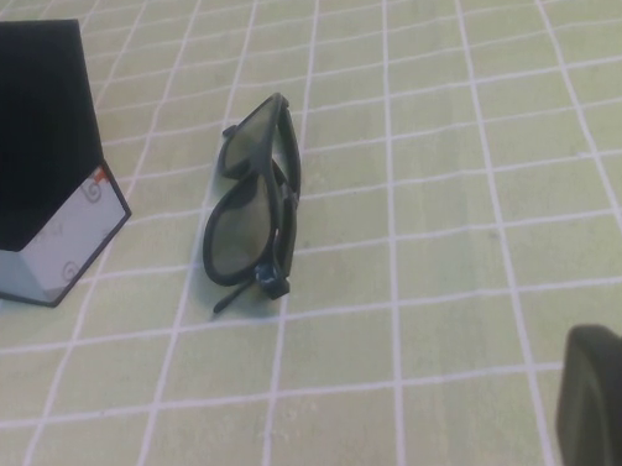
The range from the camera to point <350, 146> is forty-two centimetres.
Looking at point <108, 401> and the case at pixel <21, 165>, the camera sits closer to point <108, 401>.
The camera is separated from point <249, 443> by twenty-eight centimetres.
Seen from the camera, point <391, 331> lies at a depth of thirty-one centimetres.
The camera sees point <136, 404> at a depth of thirty-one centimetres.
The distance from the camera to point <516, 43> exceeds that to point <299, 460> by nineteen centimetres.
